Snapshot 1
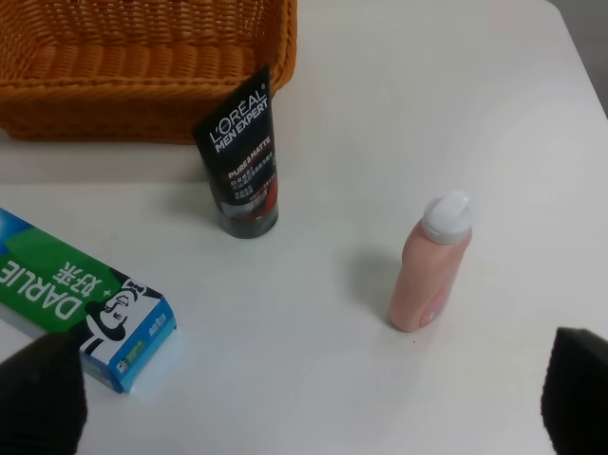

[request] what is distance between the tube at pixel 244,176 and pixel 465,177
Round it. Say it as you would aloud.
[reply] twenty centimetres
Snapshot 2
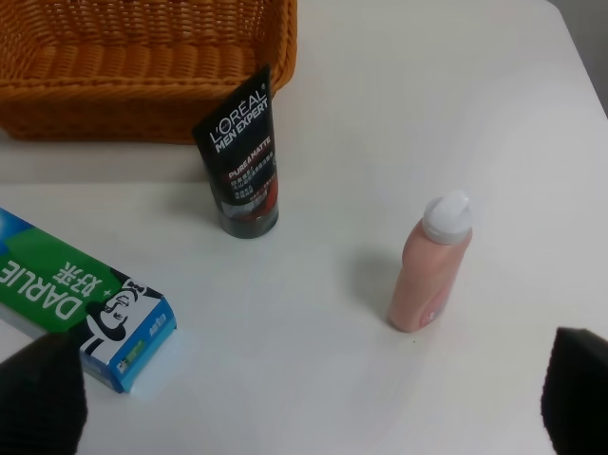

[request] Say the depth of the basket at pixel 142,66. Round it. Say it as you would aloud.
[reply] fifty-six centimetres
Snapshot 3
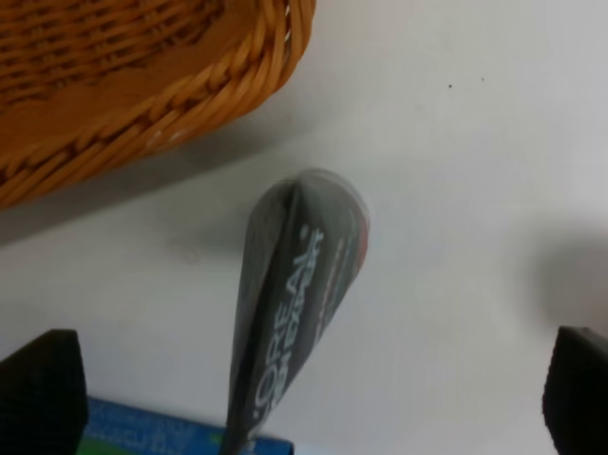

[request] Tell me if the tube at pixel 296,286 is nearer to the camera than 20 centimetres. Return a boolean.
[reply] true
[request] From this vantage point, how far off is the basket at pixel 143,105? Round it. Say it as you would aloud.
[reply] sixteen centimetres
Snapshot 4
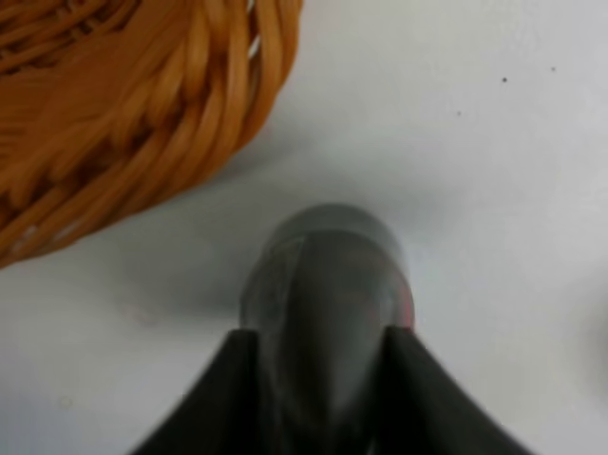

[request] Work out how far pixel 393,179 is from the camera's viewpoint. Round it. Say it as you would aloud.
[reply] seventeen centimetres
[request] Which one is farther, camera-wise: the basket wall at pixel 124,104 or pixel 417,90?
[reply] pixel 417,90
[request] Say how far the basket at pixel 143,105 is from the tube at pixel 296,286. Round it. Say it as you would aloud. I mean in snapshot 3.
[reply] seven centimetres
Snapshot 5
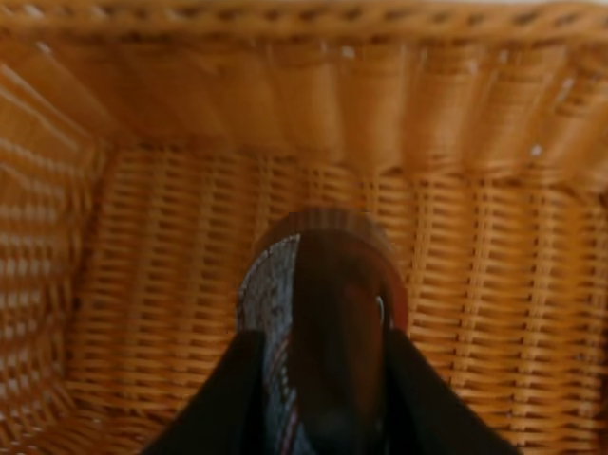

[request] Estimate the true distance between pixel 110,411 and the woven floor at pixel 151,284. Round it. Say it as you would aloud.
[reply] six centimetres
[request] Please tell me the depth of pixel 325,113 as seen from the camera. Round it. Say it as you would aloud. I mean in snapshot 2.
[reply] fifty-four centimetres
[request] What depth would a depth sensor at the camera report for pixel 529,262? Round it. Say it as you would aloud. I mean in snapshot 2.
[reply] forty-four centimetres
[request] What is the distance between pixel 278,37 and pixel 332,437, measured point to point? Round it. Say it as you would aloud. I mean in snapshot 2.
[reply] thirty-one centimetres
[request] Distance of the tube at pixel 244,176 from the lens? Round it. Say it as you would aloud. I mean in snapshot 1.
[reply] thirty-nine centimetres
